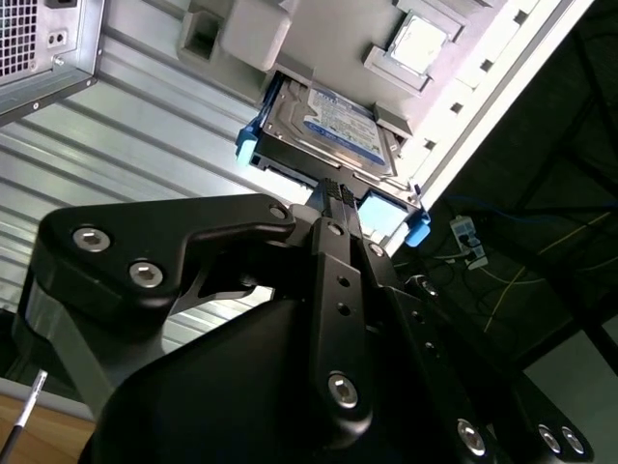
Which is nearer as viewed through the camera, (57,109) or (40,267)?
(40,267)

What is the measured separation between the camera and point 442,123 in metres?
0.349

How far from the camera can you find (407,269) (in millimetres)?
1481

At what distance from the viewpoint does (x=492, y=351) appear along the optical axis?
4.07 inches

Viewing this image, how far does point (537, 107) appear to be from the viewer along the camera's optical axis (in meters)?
1.117

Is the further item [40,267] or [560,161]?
[560,161]

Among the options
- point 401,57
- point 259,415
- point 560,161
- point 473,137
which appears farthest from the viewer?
point 560,161

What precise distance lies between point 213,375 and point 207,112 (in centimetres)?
33.0

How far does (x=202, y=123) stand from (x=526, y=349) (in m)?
1.839

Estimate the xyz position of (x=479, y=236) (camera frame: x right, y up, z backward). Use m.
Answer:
(0.616, -0.022, -1.366)

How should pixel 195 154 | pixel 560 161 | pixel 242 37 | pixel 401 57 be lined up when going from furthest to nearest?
pixel 560 161, pixel 195 154, pixel 401 57, pixel 242 37

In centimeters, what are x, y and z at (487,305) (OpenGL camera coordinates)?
(74.1, -31.3, -156.9)

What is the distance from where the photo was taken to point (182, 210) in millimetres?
94

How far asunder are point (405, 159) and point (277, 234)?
289mm

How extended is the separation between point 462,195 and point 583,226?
0.467m

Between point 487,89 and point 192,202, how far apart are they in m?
0.320

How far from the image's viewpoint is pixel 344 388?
0.217 ft

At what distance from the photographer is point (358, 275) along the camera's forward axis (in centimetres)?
10.3

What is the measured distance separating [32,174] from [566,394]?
1.932m

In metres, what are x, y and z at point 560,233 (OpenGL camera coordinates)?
(0.904, -0.012, -1.353)

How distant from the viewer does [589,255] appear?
1.408 m

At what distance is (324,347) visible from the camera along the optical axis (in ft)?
0.235
